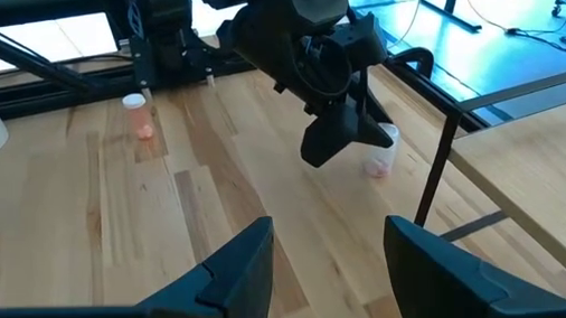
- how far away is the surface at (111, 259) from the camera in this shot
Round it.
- Somewhere near 37 centimeters.
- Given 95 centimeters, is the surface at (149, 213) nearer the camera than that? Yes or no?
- yes
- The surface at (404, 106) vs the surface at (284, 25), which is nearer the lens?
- The surface at (284, 25) is the nearer one.
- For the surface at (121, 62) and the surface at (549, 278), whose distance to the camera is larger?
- It's the surface at (121, 62).
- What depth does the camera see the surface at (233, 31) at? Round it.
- It's about 35 centimeters away.
